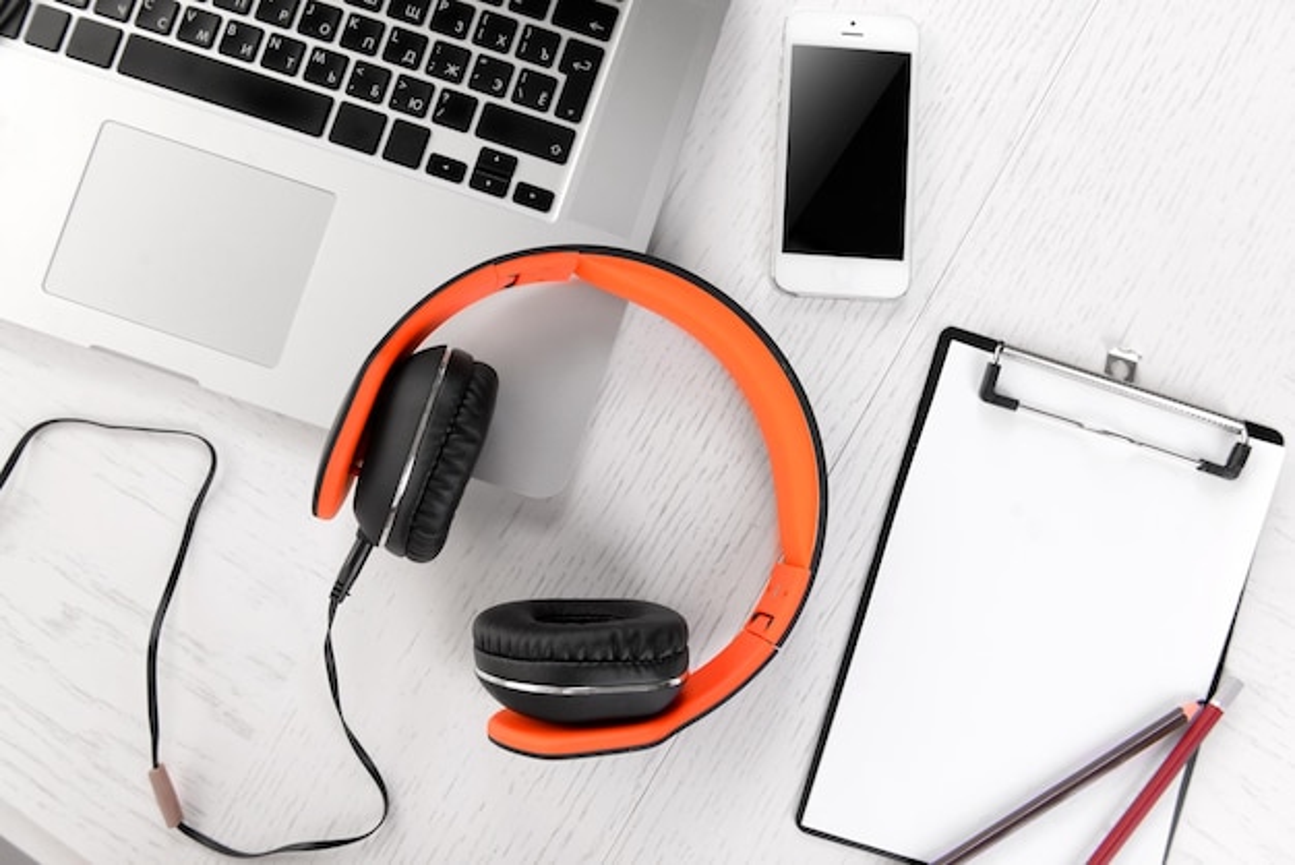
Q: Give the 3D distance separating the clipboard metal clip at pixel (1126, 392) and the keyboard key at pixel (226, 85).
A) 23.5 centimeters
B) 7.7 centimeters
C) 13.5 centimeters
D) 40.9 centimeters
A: D
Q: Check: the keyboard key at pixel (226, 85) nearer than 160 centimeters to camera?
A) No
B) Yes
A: B
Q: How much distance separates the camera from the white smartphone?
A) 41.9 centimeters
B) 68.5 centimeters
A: B
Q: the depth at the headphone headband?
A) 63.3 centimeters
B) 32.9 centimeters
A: A
